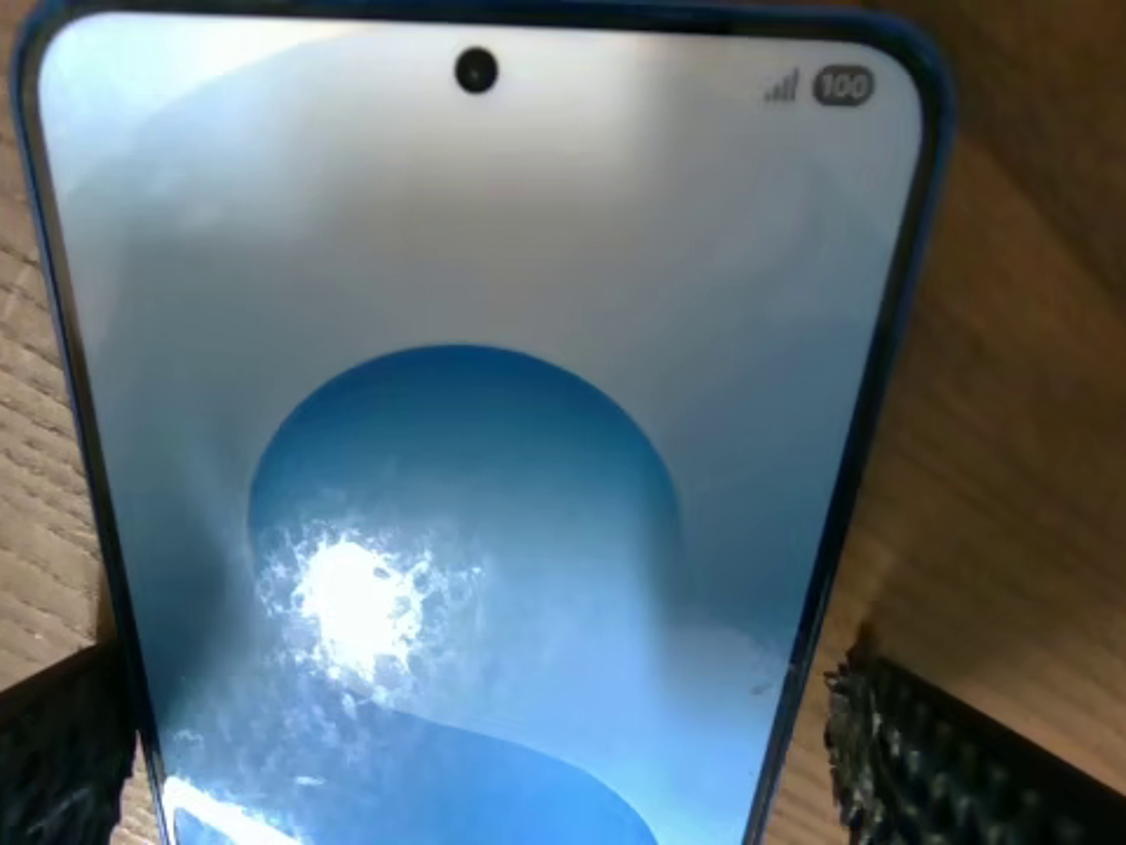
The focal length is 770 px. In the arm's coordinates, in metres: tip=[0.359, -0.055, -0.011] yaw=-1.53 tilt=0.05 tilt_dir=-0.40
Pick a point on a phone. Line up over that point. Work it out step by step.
Phone: at (482, 247)
Where the gripper would land: (483, 692)
Gap right in the image ≈ -0.001 m
Gap up in the image ≈ 0.056 m
Image right, in the arm's axes = (cos(yaw), sin(yaw)) = (cos(-1.53), sin(-1.53)) = (0.041, -0.999)
Image up, in the arm's axes = (-sin(yaw), cos(yaw)) = (0.999, 0.041)
Move = gap right * image right + gap up * image up = -0.001 * (0.041, -0.999) + 0.056 * (0.999, 0.041) = (0.056, 0.003) m
Goal = tip + move = (0.359, -0.055) + (0.056, 0.003) = (0.415, -0.052) m
Length of the move = sqrt(0.056^2 + 0.003^2) = 0.056 m
Lined up already (within 0.02 m)? 0.056 >= 0.02, so no
